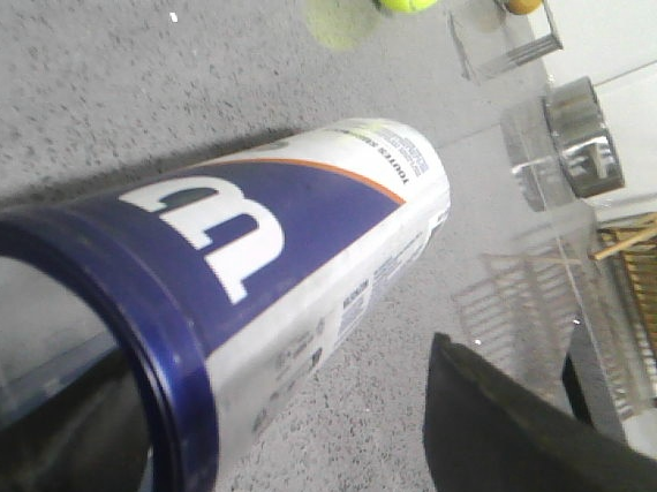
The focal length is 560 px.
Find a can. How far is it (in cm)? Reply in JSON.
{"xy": [227, 271], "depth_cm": 12.0}
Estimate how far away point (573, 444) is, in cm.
7.3
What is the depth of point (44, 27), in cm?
19.4
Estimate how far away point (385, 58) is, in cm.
46.4
